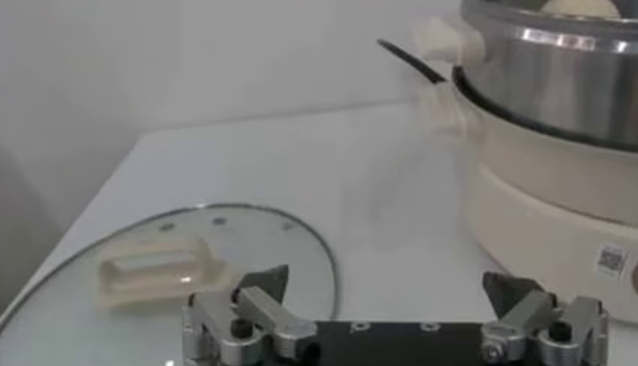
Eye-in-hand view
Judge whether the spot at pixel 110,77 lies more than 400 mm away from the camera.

Yes

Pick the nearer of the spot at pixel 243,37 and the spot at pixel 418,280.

The spot at pixel 418,280

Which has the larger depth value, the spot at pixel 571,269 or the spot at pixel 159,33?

The spot at pixel 159,33

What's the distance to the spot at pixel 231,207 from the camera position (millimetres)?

510 mm

